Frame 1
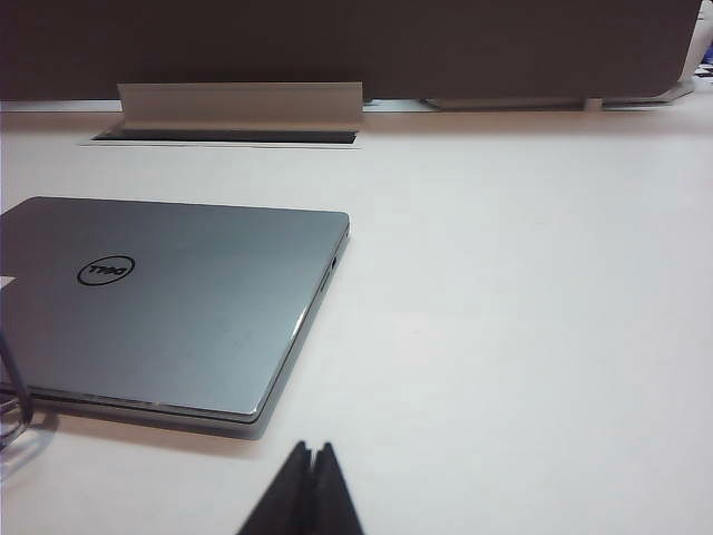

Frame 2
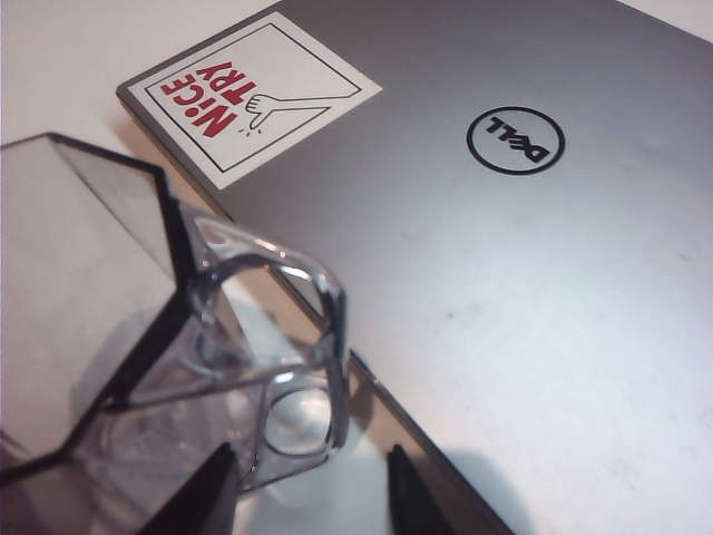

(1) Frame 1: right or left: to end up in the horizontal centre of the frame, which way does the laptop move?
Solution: right
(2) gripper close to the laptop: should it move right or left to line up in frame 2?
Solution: right
